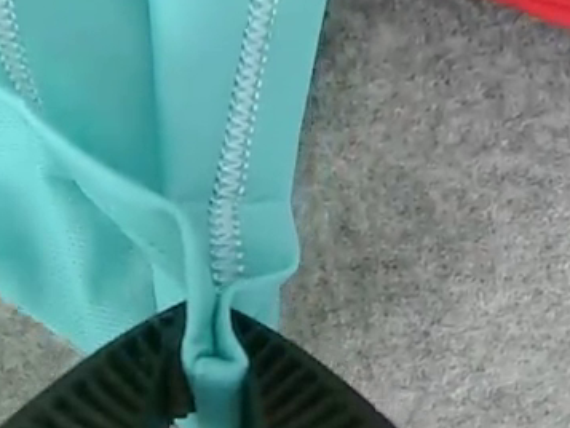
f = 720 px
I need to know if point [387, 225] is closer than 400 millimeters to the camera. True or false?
true
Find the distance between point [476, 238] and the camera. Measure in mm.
209 millimeters
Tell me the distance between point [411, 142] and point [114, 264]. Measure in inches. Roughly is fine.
3 inches
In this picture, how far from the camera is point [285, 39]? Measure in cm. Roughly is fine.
16 centimeters
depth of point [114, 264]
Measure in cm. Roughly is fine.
18 centimeters
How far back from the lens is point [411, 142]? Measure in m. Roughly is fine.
0.20 meters
